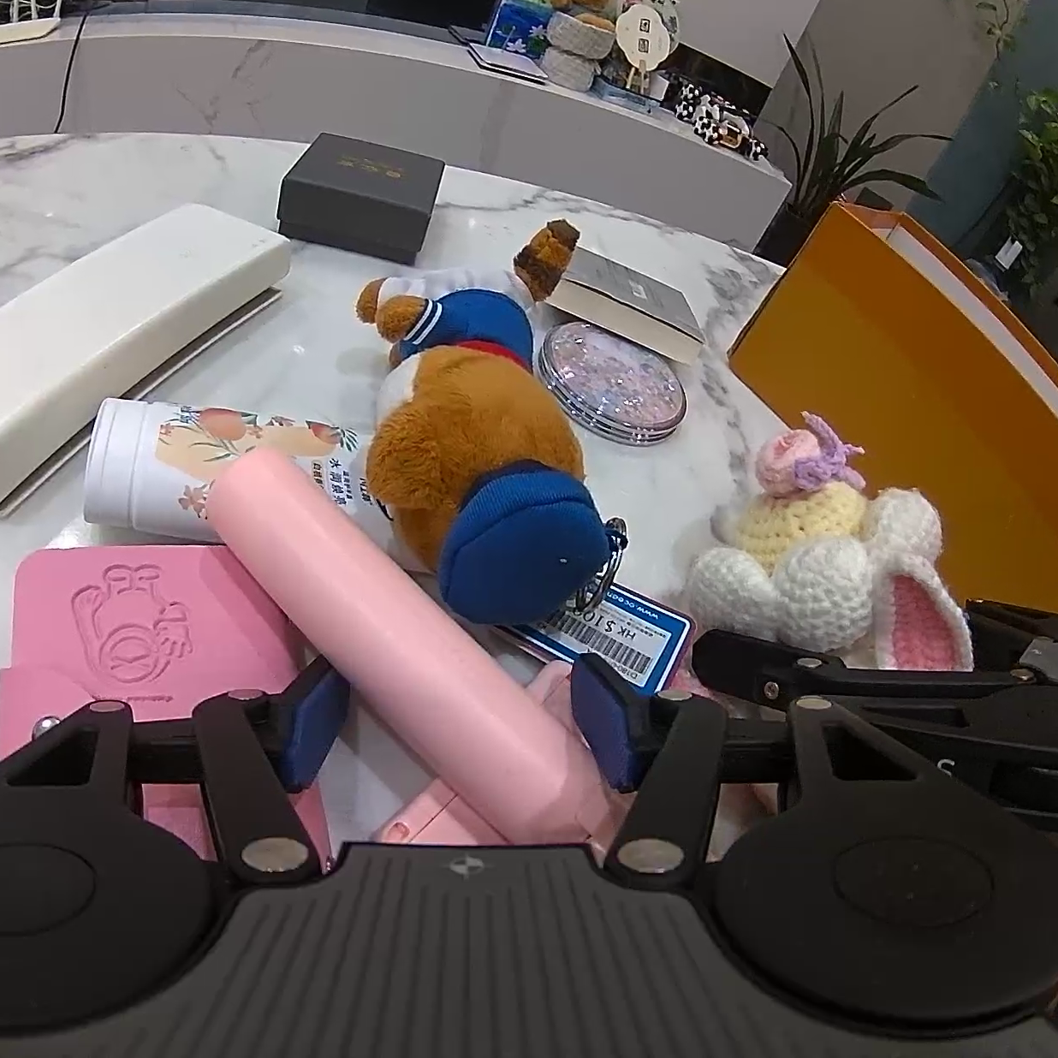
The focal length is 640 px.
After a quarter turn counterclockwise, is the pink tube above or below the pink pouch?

above

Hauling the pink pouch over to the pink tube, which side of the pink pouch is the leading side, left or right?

right

